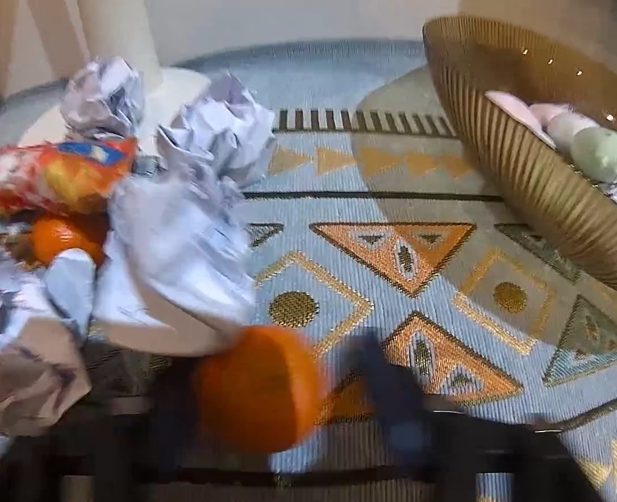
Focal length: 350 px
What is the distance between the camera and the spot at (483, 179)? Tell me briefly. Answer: That's 0.198 metres.
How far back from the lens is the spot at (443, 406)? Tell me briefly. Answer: It's 0.077 metres away.
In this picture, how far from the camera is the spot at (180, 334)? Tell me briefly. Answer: The spot at (180, 334) sits about 0.085 metres away.
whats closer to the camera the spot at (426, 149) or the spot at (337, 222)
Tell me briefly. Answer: That's the spot at (337, 222).
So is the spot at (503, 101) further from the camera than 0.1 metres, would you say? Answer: yep
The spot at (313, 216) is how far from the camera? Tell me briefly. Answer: Around 0.172 metres.
